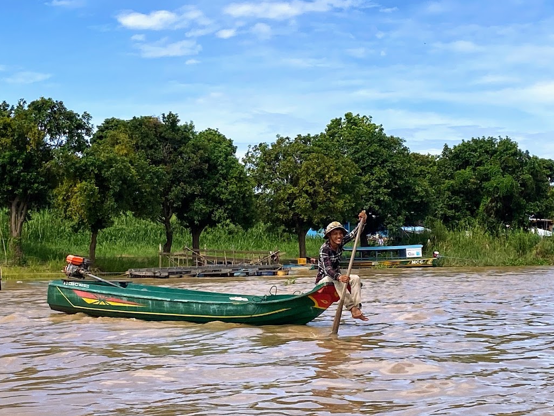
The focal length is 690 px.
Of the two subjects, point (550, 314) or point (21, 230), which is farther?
point (21, 230)

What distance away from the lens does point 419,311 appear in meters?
13.5

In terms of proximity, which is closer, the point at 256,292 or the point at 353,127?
the point at 256,292

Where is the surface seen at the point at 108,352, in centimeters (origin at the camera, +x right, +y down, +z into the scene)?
(-220, 189, 904)

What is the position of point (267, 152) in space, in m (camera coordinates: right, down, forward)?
(-0.49, -2.94, 36.24)

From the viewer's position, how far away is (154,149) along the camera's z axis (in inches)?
1394

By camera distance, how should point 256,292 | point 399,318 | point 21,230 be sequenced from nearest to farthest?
1. point 399,318
2. point 256,292
3. point 21,230

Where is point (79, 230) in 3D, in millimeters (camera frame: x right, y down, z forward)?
(-8966, 1000, 31277)

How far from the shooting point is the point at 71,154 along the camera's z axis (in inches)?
1169

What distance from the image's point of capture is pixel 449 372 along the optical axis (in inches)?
287

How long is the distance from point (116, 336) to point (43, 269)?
2005 centimetres

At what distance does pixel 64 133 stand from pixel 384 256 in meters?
17.4

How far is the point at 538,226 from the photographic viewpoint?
172 ft

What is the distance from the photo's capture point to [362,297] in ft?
56.8

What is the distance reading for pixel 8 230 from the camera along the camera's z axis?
32980 millimetres

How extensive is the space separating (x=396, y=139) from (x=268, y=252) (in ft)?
35.8

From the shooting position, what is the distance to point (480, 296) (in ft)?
56.6

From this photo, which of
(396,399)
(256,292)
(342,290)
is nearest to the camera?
(396,399)

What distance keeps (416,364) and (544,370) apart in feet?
4.45

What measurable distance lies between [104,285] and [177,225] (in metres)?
28.4

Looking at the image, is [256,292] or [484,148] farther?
[484,148]

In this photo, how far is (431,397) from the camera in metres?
6.27

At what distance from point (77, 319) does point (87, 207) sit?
16.6m
